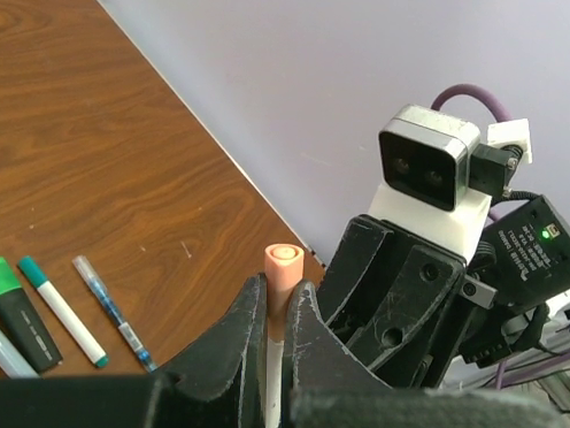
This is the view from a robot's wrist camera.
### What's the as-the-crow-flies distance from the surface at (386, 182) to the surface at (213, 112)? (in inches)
Roughly 25.2 inches.

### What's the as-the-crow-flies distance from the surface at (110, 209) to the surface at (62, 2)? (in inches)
Roughly 15.0 inches.

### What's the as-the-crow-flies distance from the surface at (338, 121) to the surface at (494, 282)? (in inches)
Roughly 20.4 inches.

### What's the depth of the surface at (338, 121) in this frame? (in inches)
Maybe 29.1 inches.

